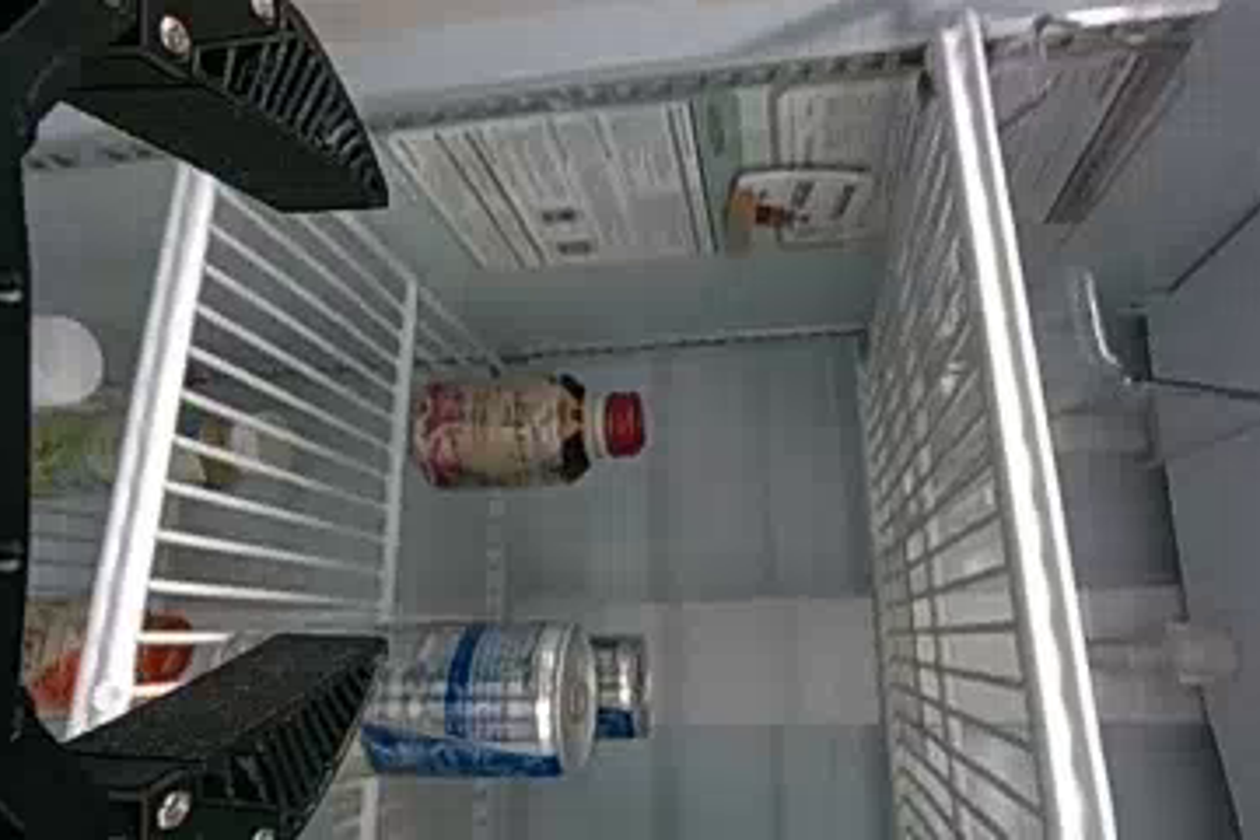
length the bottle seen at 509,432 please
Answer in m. 0.133 metres
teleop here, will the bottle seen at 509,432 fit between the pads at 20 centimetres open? Yes
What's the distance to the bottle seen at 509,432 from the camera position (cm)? 42.3 centimetres
